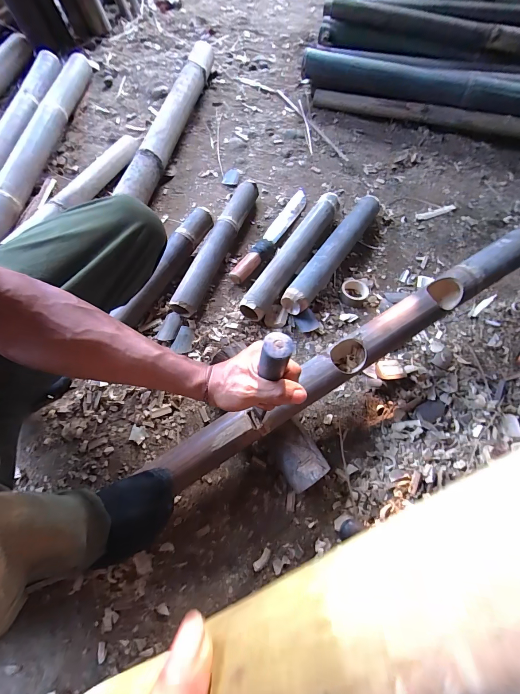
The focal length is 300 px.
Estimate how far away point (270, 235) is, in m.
0.715
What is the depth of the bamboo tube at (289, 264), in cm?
68.1
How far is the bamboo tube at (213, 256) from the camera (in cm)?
69.4
